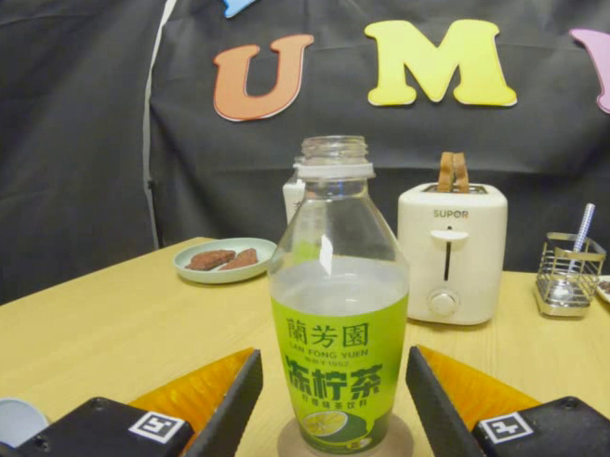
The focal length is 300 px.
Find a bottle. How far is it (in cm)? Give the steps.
Position in the image: (336, 265)
Edges: (273, 303), (407, 291)
Span in the image = √((407 - 273)² + (303 - 291)²) = 135 px
True span ≈ 5.6 cm
Depth = focal length · true span / span in the image = 300 · 5.6 / 135 = 12.4 cm
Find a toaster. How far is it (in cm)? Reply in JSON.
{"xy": [452, 223], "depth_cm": 30.0}
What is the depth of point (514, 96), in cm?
47.3
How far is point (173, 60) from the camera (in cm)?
72.3
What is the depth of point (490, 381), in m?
0.10
